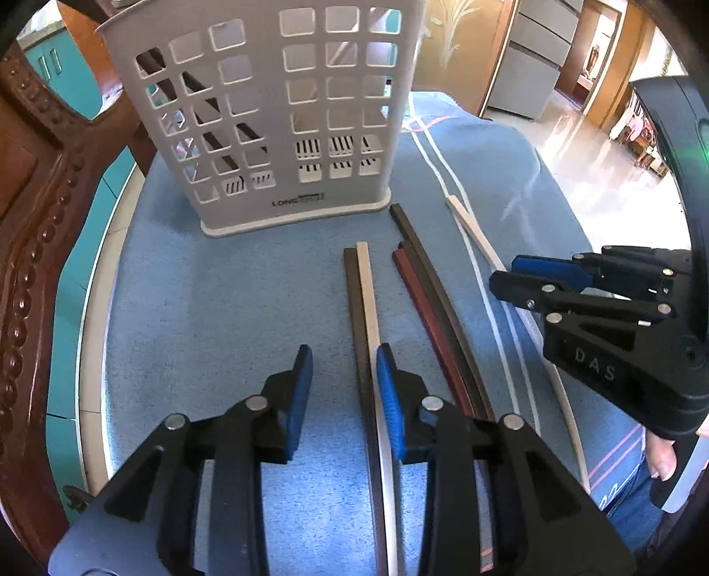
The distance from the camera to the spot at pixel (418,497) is 103 millimetres.
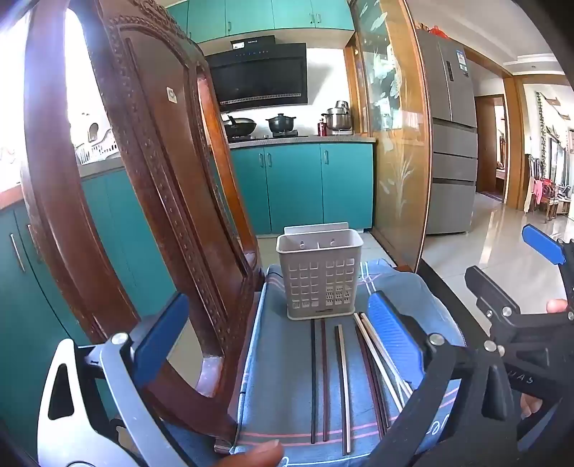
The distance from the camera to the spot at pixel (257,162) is 1642 millimetres.
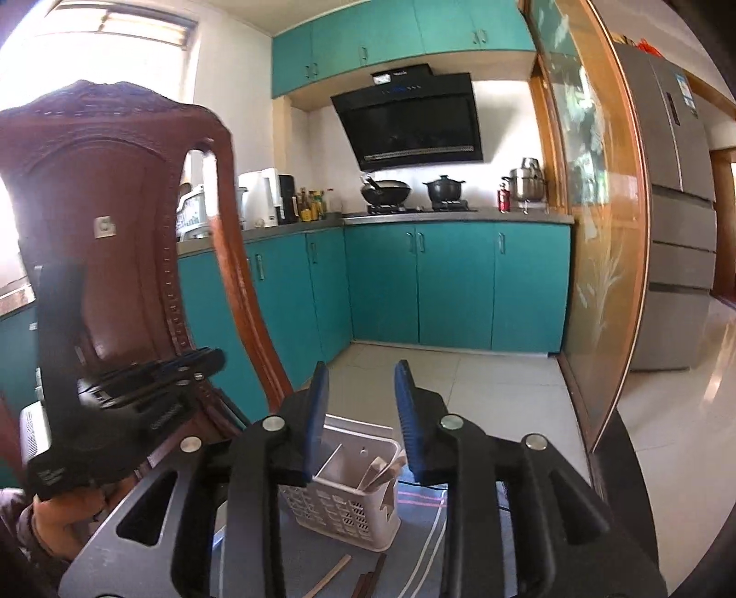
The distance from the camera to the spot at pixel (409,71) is 1382 millimetres.
